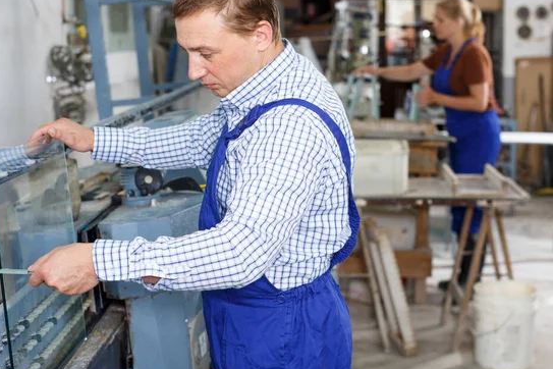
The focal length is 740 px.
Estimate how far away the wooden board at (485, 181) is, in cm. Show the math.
Edge pixels: (441, 164), (528, 196)
Real size ≈ 44.0 cm
Size in the image = √((528 - 441)² + (196 - 164)²) = 93 px
Depth = focal length × real size / size in the image = 740 × 44.0 / 93 = 350.1 cm
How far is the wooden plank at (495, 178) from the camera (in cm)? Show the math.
Edge pixels: (484, 168), (505, 187)
Real size ≈ 13.4 cm
Size in the image = √((505 - 484)² + (187 - 168)²) = 28 px
Depth = focal length × real size / size in the image = 740 × 13.4 / 28 = 354.1 cm
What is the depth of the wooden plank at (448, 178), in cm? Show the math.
Edge pixels: (442, 163), (454, 194)
Real size ≈ 16.5 cm
Size in the image = √((454 - 442)² + (194 - 163)²) = 33 px
Depth = focal length × real size / size in the image = 740 × 16.5 / 33 = 370.0 cm
